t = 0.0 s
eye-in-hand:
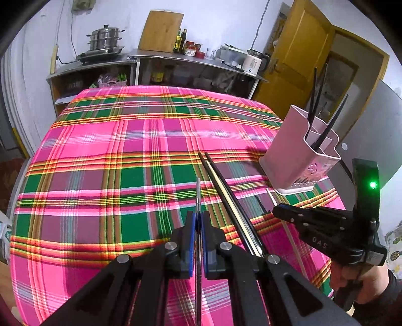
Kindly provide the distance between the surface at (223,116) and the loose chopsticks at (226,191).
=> Roughly 9.6 inches.
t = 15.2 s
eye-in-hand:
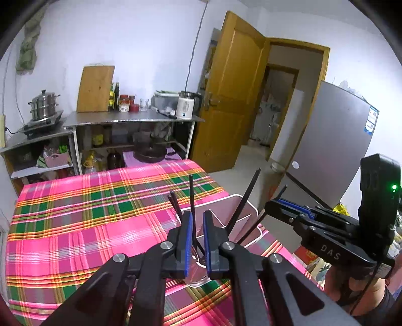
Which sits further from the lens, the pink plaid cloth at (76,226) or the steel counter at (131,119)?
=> The steel counter.
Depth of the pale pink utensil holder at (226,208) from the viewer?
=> Roughly 12.3 inches.
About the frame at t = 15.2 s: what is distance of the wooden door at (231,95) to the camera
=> Roughly 58.9 inches.
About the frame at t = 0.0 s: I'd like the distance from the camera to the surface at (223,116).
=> Roughly 15.5 inches.
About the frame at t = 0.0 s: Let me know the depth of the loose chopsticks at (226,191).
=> Roughly 9.3 inches.
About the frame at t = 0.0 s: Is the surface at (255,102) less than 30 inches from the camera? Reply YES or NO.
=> YES.
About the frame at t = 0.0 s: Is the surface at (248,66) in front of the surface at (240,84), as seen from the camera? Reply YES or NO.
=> YES.
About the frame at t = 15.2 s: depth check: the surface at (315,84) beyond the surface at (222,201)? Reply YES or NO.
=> YES.
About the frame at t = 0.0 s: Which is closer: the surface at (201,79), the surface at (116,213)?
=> The surface at (116,213).
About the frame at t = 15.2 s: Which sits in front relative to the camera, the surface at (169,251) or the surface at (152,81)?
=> The surface at (169,251).
